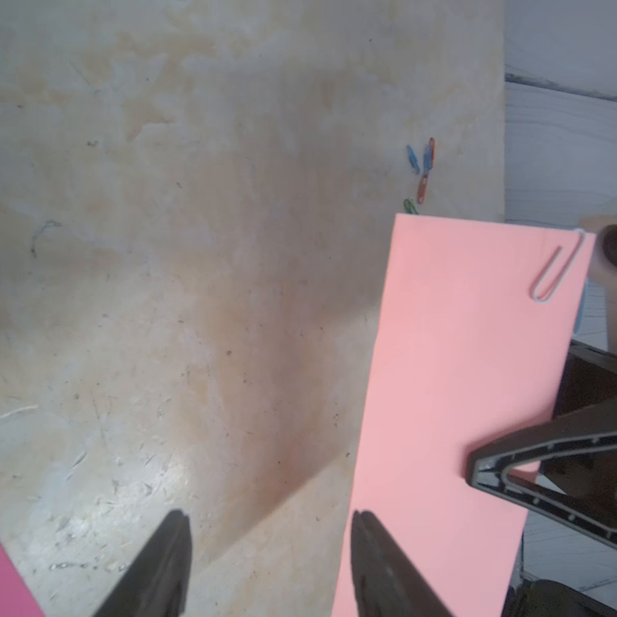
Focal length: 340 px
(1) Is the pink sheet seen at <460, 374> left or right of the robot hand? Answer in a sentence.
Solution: With respect to the fingers, the pink sheet seen at <460, 374> is located on the right.
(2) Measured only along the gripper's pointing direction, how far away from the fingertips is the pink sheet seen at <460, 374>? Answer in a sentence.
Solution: The forward offset of the pink sheet seen at <460, 374> from the gripper's fingertips along the gripper's pointing direction is 5.4 centimetres.
